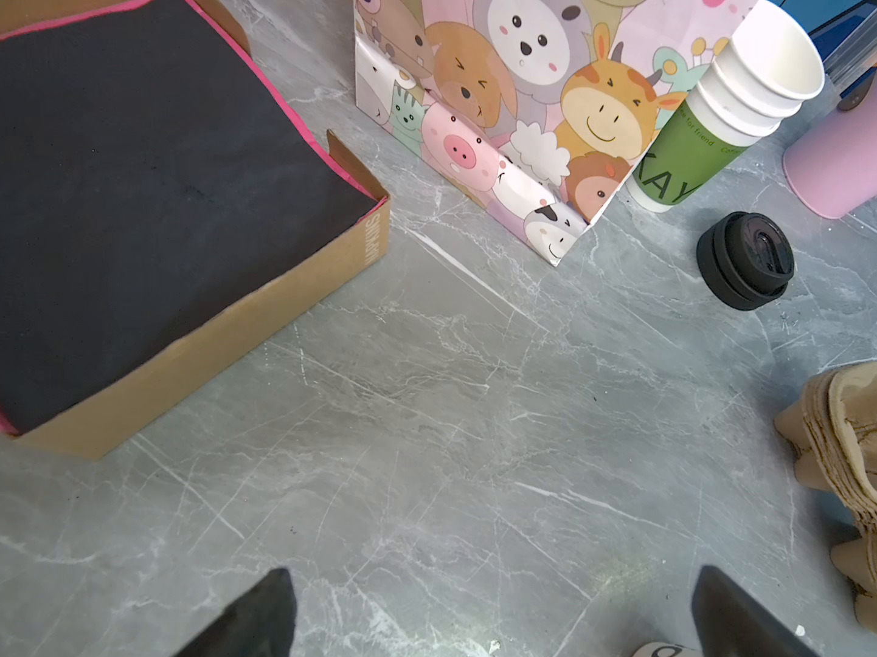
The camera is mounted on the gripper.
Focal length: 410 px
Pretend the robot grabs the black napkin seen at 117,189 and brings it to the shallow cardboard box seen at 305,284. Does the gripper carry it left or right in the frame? Right.
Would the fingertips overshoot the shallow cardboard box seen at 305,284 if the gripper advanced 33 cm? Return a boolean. True
